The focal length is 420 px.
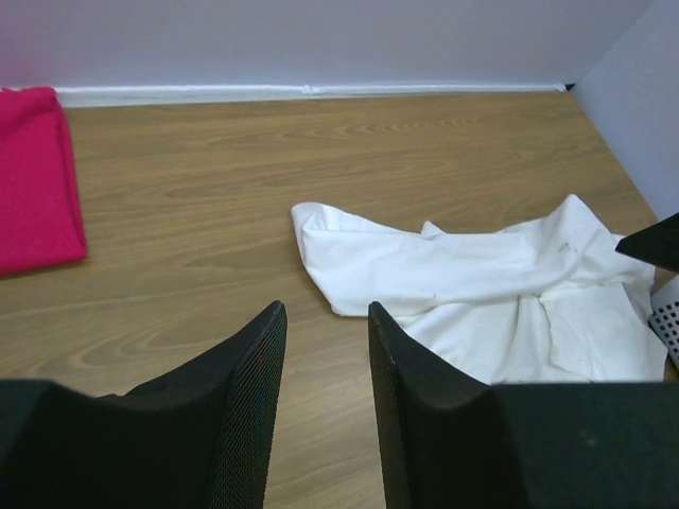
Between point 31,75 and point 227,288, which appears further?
point 31,75

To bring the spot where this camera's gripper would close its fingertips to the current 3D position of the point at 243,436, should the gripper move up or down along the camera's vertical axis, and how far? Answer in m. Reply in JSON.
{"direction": "down", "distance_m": 0.017}

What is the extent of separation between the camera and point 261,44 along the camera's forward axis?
0.537 m

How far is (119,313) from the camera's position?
0.404 meters

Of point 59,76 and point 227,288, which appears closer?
point 227,288

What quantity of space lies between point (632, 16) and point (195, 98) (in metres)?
0.734

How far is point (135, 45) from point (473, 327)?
524 millimetres

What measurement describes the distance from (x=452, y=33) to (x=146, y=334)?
1.914 feet

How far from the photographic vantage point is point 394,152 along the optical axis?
23.60 inches

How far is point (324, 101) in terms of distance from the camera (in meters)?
0.610

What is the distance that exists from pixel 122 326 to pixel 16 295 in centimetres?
10.0

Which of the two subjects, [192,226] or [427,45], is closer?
[192,226]

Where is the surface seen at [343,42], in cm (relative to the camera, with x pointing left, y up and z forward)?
(-0.1, 30.1, 57.3)

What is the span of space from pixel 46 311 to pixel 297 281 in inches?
9.62

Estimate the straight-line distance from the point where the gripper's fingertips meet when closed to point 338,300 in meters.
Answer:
0.305

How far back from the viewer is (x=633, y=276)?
0.555 m

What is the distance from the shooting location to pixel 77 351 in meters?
0.379

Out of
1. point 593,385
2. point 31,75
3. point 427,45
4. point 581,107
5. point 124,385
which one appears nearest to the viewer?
point 593,385

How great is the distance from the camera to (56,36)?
0.453 m

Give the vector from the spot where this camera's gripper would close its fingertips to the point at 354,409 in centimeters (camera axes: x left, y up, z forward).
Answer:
(-1.9, -13.4, 27.2)

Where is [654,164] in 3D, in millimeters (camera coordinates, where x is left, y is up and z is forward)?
(-551, 167, 725)

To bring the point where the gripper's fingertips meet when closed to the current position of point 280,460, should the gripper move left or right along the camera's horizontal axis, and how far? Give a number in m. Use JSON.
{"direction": "left", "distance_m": 0.051}

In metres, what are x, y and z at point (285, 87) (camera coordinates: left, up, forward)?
(0.082, 0.250, 0.602)

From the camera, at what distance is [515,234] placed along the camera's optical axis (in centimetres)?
54.6

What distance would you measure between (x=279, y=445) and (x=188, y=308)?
0.536ft

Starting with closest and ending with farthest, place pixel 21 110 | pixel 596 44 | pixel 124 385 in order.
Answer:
pixel 124 385 < pixel 21 110 < pixel 596 44

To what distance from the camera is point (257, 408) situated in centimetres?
9.6
